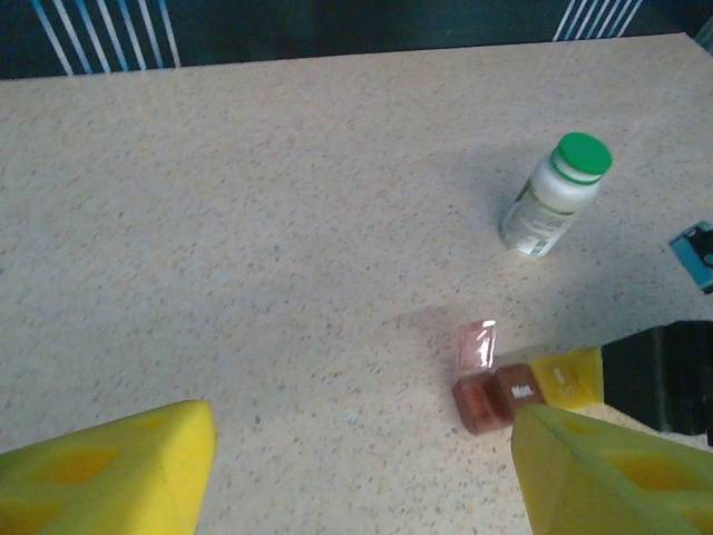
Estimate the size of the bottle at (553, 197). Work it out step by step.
Actual span ≈ 11.0 cm
Opposite edges: (518, 251), (594, 137)
Span in pixels = √((594 − 518)² + (251 − 137)²) = 137 px
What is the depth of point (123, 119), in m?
0.43
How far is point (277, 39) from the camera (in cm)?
49.5
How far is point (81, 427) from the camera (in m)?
0.28
